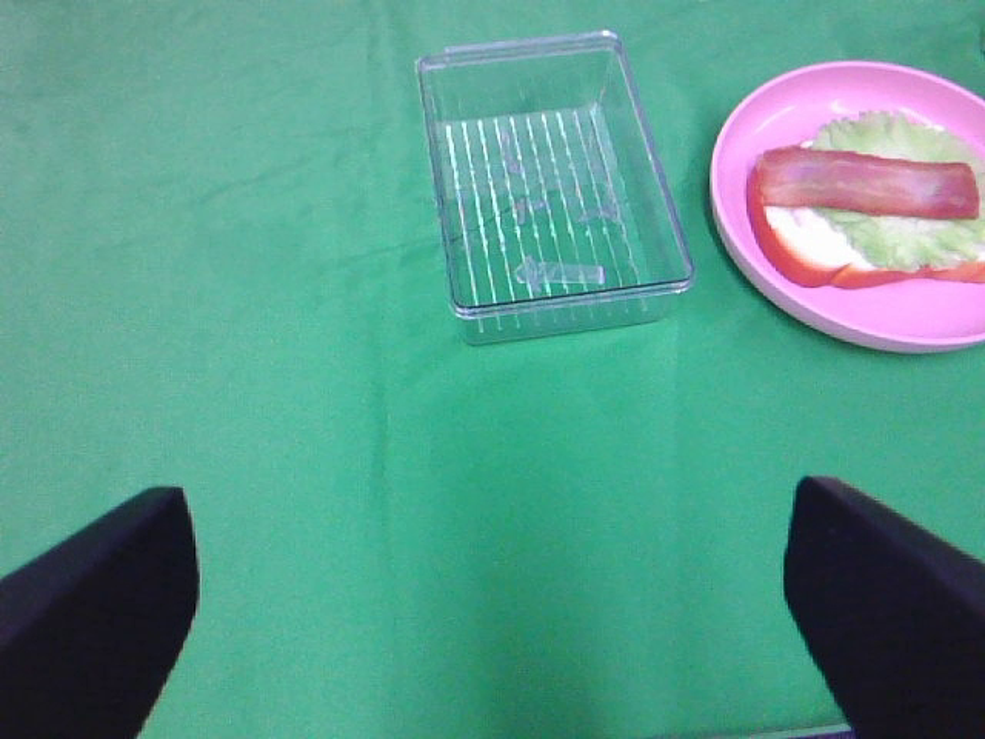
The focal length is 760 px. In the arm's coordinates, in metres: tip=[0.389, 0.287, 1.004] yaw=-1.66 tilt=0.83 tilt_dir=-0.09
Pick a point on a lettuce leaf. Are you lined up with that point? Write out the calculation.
Lettuce leaf: pixel (894, 242)
Where the gripper would land if lowered vertically: (474, 659)
Offset right in the picture ≈ 0.240 m
Offset up in the picture ≈ 0.223 m
Picture right, in the arm's axes = (cos(yaw), sin(yaw)) = (cos(-1.66), sin(-1.66)) = (-0.089, -0.996)
Picture up, in the arm's axes = (-sin(yaw), cos(yaw)) = (0.996, -0.089)
Move = offset right × picture right + offset up × picture up = 0.240 × (-0.089, -0.996) + 0.223 × (0.996, -0.089) = (0.201, -0.259) m
Goal = tip + move = (0.389, 0.287) + (0.201, -0.259) = (0.590, 0.028) m
Length of the move = √(0.201² + (-0.259)²) = 0.328 m
Lined up (within 0.02 m)? 0.328 ≥ 0.02, so no
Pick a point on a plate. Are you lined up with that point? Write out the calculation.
Plate: pixel (911, 316)
Where the gripper would land if lowered vertically: (474, 659)
Offset right in the picture ≈ 0.250 m
Offset up in the picture ≈ 0.186 m
Picture right, in the arm's axes = (cos(yaw), sin(yaw)) = (cos(-1.66), sin(-1.66)) = (-0.089, -0.996)
Picture up, in the arm's axes = (-sin(yaw), cos(yaw)) = (0.996, -0.089)
Move = offset right × picture right + offset up × picture up = 0.250 × (-0.089, -0.996) + 0.186 × (0.996, -0.089) = (0.163, -0.266) m
Goal = tip + move = (0.389, 0.287) + (0.163, -0.266) = (0.552, 0.021) m
Length of the move = √(0.163² + (-0.266)²) = 0.312 m
Lined up (within 0.02 m)? 0.312 ≥ 0.02, so no
